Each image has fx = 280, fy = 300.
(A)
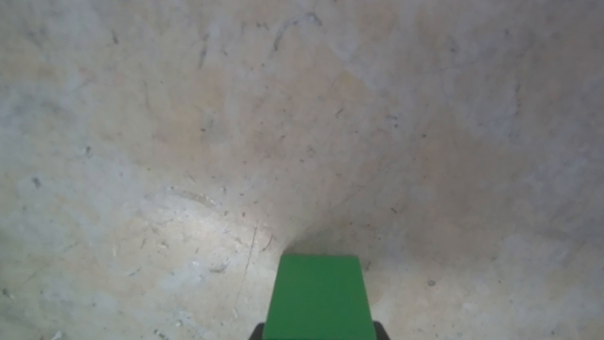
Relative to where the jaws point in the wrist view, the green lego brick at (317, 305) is 0.014 m up.
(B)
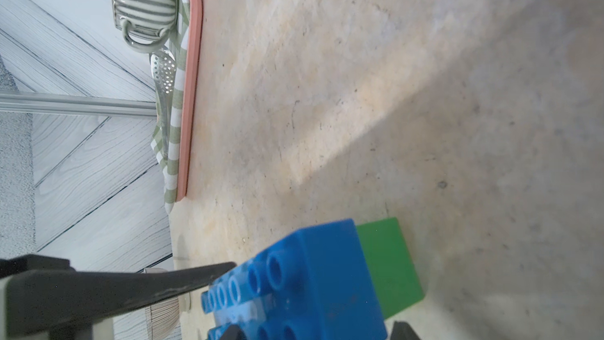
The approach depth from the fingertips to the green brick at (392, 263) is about 0.015 m.
